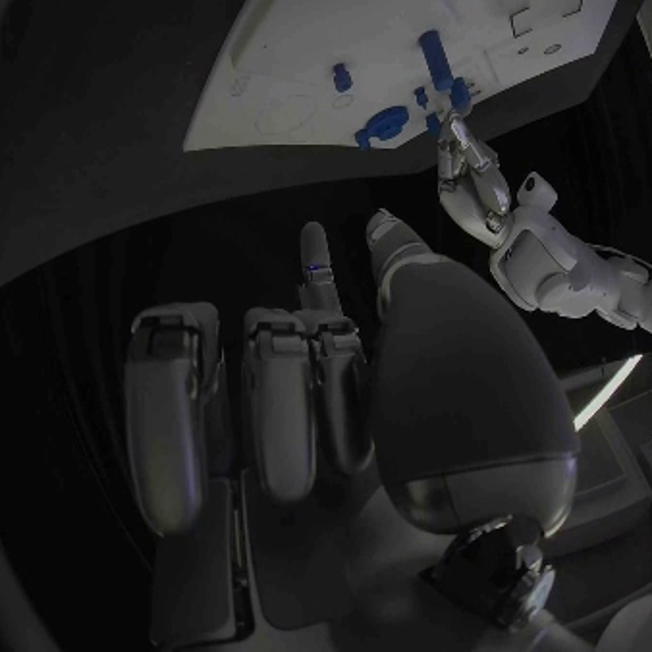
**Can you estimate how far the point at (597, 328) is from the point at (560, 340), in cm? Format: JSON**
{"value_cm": 21.8}

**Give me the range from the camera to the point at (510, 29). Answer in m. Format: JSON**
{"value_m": 0.134}

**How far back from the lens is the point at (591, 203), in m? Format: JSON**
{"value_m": 0.779}

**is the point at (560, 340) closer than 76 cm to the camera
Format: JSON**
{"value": false}

